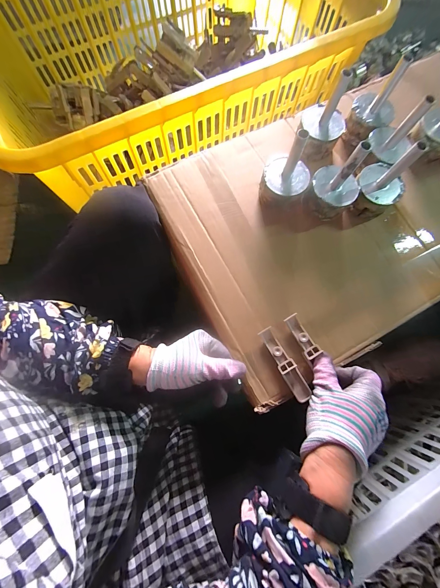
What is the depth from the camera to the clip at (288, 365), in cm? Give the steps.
Opposite edges: (265, 329), (306, 401)
Real span parallel to the image plane ~ 10.6 cm
Span in the image = sqrt((306 - 265)**2 + (401 - 329)**2) = 83 px
Focal length ~ 250 px
Depth = focal length * real span / span in the image = 250 * 10.6 / 83 = 31.9 cm
